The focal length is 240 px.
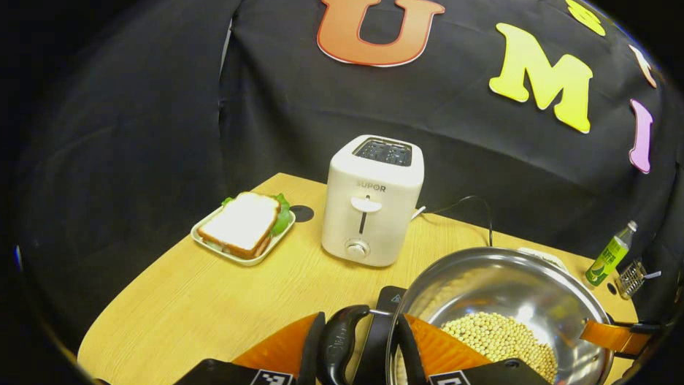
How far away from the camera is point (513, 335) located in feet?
0.490

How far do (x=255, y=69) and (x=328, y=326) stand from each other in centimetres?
66.8

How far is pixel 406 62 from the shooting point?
1.521 ft

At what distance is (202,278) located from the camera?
246 millimetres

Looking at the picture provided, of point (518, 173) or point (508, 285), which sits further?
point (518, 173)

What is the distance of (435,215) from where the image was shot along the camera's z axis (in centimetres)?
47.3

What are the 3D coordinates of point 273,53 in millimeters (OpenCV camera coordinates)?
(-193, -424, 500)

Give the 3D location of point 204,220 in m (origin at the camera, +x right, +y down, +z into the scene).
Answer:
(-0.217, 0.043, 0.317)

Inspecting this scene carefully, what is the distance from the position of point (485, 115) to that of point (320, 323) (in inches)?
23.45

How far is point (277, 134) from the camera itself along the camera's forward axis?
0.607 m

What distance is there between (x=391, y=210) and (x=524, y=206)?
1.641 ft

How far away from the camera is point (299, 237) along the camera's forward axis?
357 millimetres

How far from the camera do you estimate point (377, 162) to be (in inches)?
11.10

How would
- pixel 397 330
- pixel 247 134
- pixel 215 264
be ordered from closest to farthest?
pixel 397 330 < pixel 215 264 < pixel 247 134

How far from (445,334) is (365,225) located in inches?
7.48

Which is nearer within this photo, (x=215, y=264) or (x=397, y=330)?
(x=397, y=330)

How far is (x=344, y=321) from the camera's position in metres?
0.123
